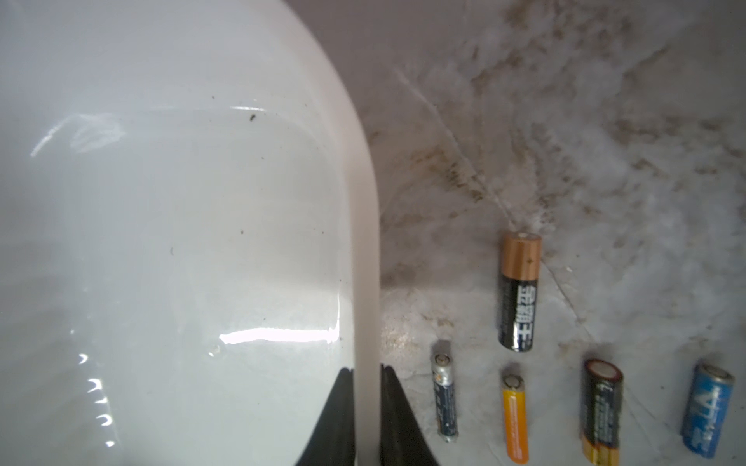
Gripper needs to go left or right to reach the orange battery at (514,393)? right
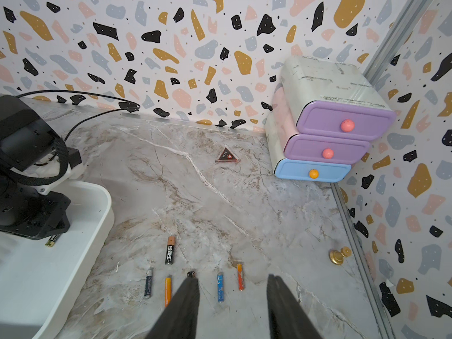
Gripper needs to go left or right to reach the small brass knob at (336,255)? right
